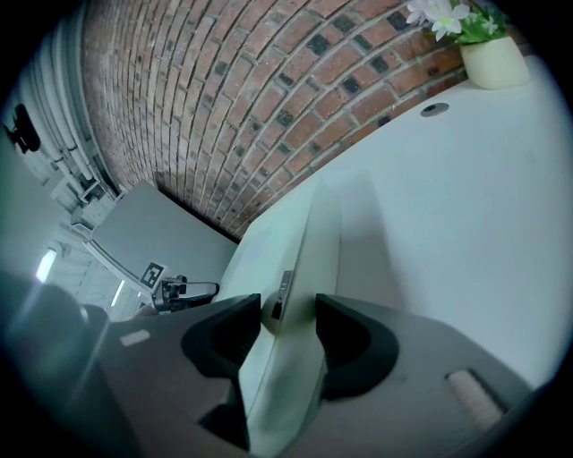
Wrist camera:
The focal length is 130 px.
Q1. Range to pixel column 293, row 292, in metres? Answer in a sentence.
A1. In camera coordinates, pixel column 293, row 292 has a depth of 0.099 m.

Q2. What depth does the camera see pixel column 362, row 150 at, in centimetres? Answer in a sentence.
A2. Pixel column 362, row 150 lies at roughly 25.2 cm from the camera.

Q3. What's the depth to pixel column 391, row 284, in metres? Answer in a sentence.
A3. Seen from the camera, pixel column 391, row 284 lies at a depth of 0.101 m.

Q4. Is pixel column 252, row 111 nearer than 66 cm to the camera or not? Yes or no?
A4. Yes.

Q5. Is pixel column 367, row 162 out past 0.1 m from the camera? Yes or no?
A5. Yes.

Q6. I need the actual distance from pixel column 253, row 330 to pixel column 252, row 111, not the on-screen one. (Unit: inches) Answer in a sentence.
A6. The 3D distance between pixel column 253, row 330 and pixel column 252, row 111 comes to 18.4 in.

